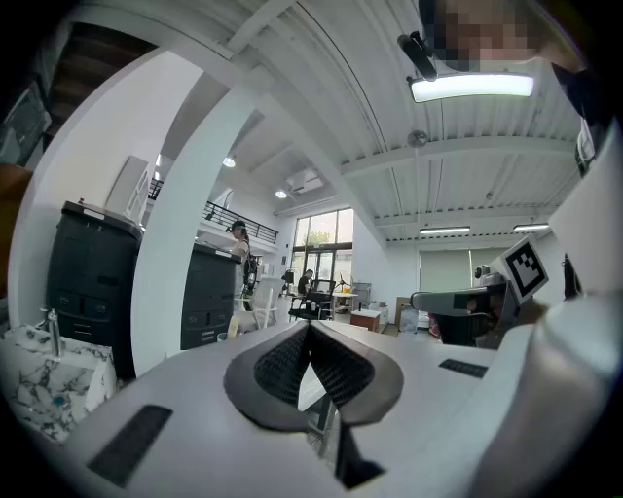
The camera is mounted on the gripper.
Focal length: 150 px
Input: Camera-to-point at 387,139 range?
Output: 1.39 metres
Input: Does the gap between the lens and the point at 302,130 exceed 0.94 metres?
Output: Yes
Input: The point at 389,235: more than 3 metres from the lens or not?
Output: Yes
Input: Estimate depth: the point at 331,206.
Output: 6.22 metres
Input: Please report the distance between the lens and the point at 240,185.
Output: 5.84 metres
